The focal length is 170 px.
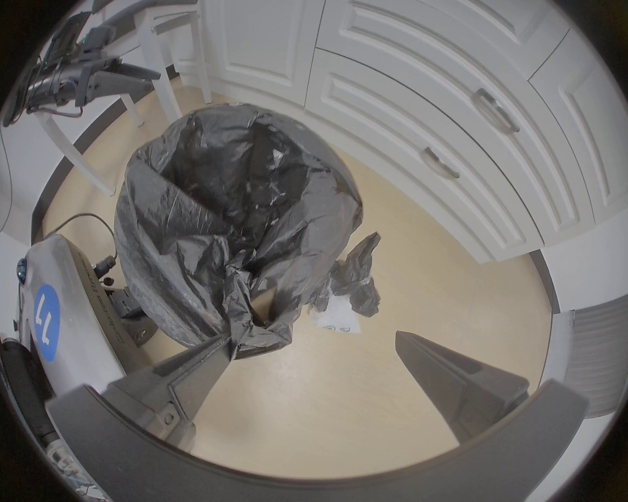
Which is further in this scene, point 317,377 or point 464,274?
point 464,274

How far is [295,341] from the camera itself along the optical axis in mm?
319

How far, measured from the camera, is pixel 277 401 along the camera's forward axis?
0.272m

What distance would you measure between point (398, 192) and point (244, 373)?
2.036 ft

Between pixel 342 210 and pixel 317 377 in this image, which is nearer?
pixel 342 210

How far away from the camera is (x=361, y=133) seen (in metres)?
0.391

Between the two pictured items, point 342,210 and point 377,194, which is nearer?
point 342,210

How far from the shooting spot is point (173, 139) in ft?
0.454

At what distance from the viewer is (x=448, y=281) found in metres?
0.430

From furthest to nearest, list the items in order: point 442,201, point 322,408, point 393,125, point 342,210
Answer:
point 442,201 > point 393,125 > point 322,408 > point 342,210

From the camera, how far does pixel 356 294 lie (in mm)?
229

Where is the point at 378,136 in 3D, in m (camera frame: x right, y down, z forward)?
(0.169, -0.299, 0.372)

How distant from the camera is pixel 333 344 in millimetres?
330

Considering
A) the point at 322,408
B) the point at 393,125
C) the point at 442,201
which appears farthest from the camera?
the point at 442,201

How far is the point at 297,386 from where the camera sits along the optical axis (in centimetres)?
29.0

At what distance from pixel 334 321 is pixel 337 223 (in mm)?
227

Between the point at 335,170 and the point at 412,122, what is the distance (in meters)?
0.329

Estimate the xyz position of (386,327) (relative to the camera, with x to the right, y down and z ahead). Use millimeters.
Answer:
(171, 180, 359)

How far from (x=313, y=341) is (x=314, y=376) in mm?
79

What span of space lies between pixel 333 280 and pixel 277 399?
0.914ft

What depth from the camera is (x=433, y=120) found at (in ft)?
0.847

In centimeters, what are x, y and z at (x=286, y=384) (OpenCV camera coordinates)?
(-5.7, 27.0, 28.8)

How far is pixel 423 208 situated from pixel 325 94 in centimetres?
44.3
